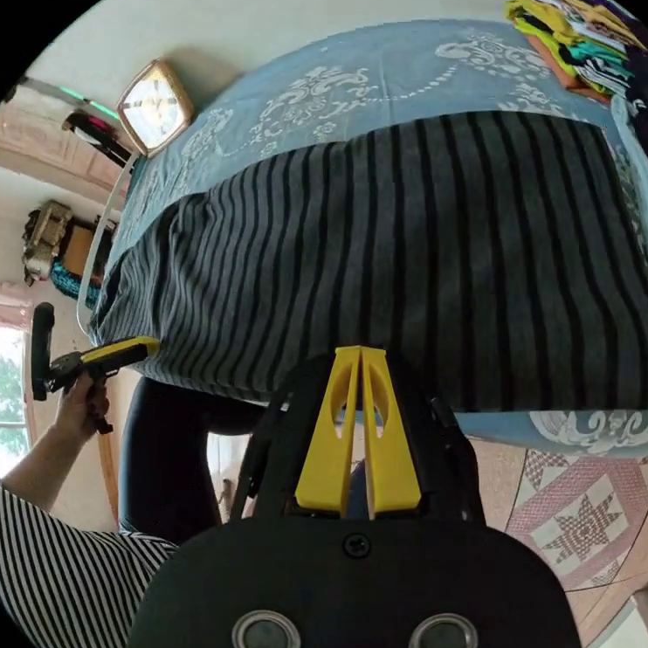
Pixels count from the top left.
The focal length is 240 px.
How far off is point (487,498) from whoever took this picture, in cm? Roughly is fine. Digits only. 45
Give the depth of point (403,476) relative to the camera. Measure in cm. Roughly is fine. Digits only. 6
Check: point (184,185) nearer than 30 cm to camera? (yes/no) No.
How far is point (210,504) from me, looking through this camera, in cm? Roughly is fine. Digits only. 30
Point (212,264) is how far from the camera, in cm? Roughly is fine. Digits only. 28
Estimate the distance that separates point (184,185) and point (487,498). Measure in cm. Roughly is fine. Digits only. 107
